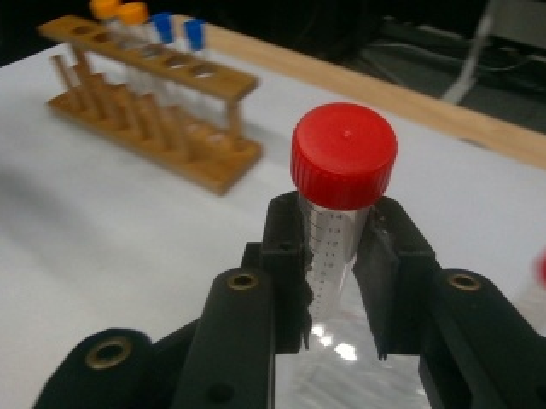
### Report the depth value at the point at (169, 203). Report lengths in mm. Reply in plain English.
The camera is separated from the point at (169, 203) by 330mm.

### Estimate the camera's range to the point at (14, 273). Report lengths in mm. Reply in plain English.
From the viewpoint of this photo, the point at (14, 273) is 285mm away.

### The point at (151, 161) is how far from the camera? Report lengths in mm. Reply in plain English.
Looking through the camera, the point at (151, 161) is about 368mm away.

